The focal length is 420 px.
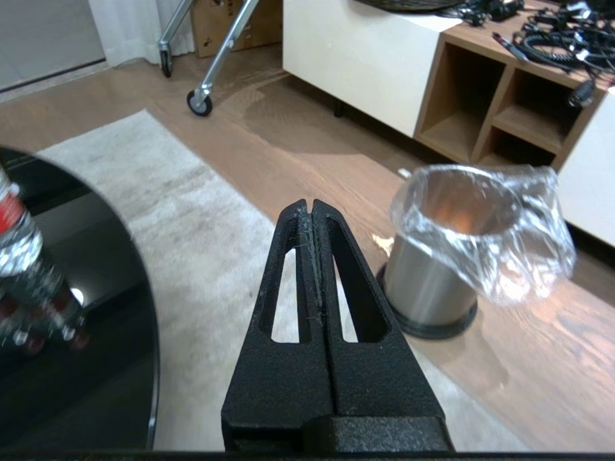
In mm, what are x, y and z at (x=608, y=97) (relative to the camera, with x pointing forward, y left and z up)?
(848, -573, 256)

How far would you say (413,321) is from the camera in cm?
92.9

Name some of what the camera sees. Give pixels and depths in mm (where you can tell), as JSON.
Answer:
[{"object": "bin", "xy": [439, 269]}, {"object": "round black table", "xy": [55, 358], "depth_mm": 379}]

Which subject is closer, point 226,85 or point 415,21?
point 415,21

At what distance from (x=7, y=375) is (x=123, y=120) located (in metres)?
1.332

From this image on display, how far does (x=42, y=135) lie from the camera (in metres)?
1.438

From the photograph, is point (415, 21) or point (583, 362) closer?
point (583, 362)

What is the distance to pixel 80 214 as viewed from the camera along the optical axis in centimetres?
51.8

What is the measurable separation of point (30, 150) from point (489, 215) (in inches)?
56.41

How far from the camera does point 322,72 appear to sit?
1447 mm

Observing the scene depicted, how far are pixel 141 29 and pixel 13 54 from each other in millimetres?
707

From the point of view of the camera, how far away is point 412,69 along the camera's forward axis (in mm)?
1168

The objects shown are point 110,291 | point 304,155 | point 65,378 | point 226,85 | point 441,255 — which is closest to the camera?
point 65,378

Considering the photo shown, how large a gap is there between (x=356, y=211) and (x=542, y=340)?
548 millimetres

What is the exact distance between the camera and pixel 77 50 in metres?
1.984

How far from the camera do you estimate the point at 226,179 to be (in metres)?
1.300

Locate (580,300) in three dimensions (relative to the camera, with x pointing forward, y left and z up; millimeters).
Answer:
(1019, -632, -164)

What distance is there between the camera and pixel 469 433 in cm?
79.0
